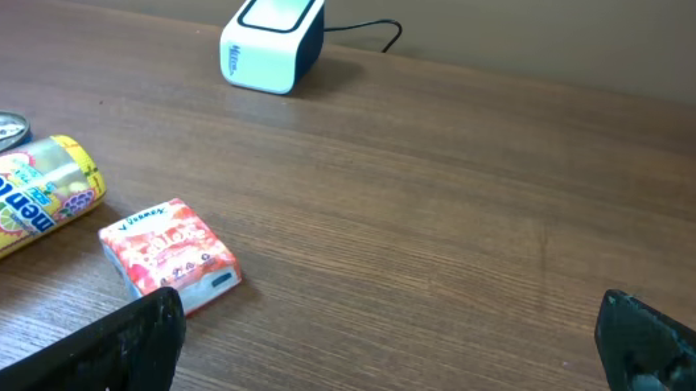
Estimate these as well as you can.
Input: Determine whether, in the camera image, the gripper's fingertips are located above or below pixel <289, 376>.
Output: above
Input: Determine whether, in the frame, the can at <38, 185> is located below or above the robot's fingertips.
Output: above
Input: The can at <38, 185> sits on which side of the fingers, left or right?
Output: left
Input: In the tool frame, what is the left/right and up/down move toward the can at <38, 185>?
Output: left by 0.222 m, then down by 0.059 m
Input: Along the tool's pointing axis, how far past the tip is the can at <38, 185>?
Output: roughly 0.160 m
